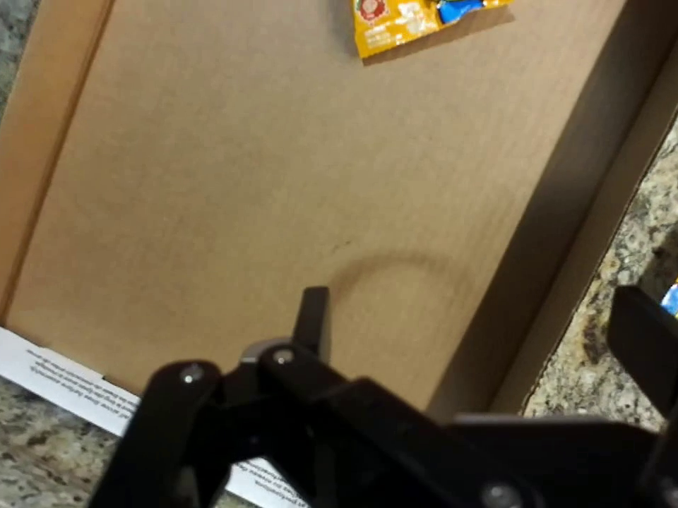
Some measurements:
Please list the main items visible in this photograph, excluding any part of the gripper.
Cardboard box, yellow packet, white printed strip, stone-patterned surface, partly visible blue item
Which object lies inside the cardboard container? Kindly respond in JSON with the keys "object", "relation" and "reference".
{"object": "yellow packet", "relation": "in", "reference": "cardboard box"}
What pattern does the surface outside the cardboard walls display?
Speckled, granite-like
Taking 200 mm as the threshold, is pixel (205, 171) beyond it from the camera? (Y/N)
Y
